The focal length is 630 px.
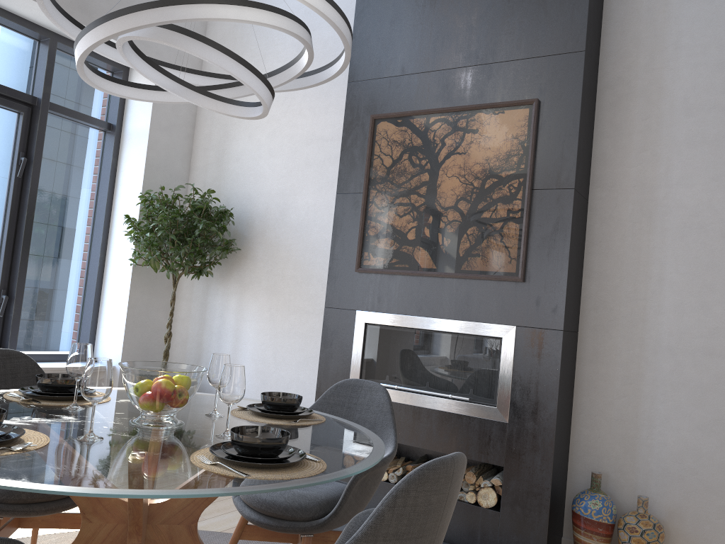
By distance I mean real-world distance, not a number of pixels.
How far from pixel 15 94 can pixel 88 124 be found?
60 centimetres

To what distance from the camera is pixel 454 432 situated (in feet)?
11.3

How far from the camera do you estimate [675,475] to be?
3145 millimetres

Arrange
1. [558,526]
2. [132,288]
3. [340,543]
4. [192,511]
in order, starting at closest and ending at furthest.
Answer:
[340,543] < [192,511] < [558,526] < [132,288]

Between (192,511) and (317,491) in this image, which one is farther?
(317,491)

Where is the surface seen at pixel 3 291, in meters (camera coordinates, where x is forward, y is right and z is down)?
(4.42, -2.53, 0.14)

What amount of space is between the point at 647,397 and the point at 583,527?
0.74 meters

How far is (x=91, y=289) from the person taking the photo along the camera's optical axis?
498 centimetres

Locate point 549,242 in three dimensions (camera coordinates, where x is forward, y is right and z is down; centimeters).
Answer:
(328, 98, -15)

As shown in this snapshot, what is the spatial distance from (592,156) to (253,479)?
2802 mm

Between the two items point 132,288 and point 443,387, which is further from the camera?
point 132,288

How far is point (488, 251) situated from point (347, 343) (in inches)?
41.5

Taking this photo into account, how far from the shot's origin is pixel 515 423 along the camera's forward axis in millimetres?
3276

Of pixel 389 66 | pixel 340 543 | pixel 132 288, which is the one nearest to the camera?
pixel 340 543

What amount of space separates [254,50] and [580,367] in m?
3.46

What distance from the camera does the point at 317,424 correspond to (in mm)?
2280

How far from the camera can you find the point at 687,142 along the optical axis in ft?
10.8

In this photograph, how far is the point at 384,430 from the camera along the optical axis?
8.61 feet

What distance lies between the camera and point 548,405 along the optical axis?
320 cm

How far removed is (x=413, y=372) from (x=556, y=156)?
1.43 metres

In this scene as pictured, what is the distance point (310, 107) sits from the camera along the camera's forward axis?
4.65m

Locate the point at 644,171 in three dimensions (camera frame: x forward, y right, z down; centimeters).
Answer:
(337, 152, -54)

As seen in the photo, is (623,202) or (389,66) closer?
(623,202)
